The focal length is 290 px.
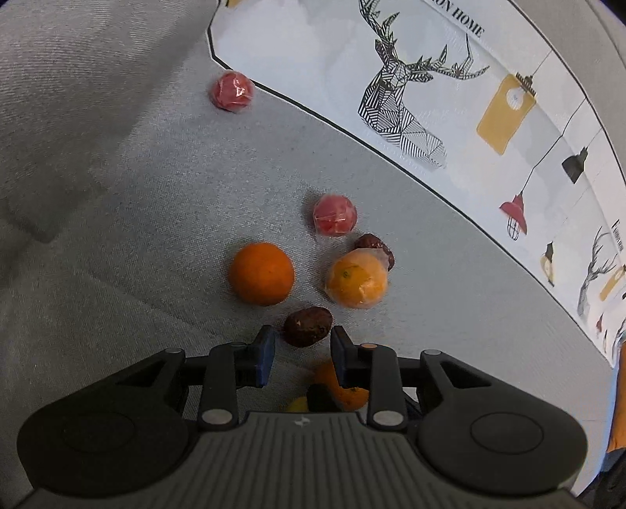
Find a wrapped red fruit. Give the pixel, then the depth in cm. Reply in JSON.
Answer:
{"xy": [335, 215], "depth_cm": 19.4}

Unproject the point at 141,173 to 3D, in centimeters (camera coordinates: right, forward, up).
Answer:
(-11.0, 16.8, 6.0)

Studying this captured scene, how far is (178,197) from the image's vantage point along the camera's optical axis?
0.176 meters

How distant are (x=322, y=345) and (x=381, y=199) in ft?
0.456

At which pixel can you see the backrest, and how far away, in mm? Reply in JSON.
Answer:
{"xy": [313, 51], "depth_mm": 256}

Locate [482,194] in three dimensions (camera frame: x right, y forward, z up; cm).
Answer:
(23.4, 32.4, 8.9)

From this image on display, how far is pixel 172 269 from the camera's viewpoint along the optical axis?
0.163m

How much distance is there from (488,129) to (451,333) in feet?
0.883

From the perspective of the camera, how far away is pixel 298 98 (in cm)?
24.4

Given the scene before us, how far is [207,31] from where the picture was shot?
0.557 feet

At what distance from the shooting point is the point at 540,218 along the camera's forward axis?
0.356m

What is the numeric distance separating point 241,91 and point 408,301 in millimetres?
216

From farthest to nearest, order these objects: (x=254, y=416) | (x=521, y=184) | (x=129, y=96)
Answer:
(x=521, y=184)
(x=129, y=96)
(x=254, y=416)

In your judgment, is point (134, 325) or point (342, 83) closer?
point (134, 325)

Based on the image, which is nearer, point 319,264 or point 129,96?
point 129,96

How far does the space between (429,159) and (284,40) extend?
20.8 cm

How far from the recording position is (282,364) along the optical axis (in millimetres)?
175

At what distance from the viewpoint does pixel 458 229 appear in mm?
287

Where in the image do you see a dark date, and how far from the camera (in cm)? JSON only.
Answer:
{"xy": [308, 326], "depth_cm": 17.3}

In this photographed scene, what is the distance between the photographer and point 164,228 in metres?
0.167
